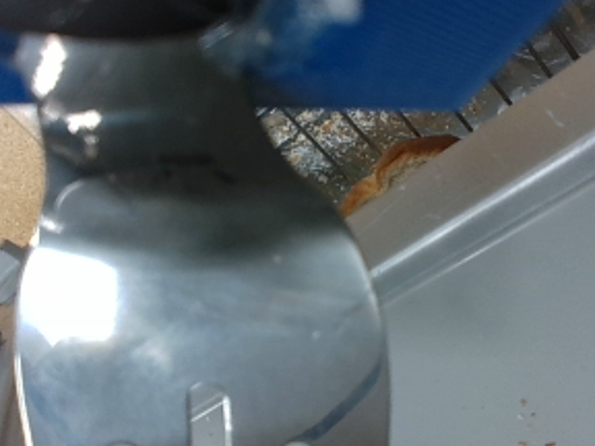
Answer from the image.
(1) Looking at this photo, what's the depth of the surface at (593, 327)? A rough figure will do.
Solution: 17 centimetres
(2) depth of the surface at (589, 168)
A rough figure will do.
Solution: 14 centimetres
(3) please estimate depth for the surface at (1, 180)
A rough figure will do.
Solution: 46 centimetres
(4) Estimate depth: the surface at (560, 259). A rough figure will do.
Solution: 16 centimetres
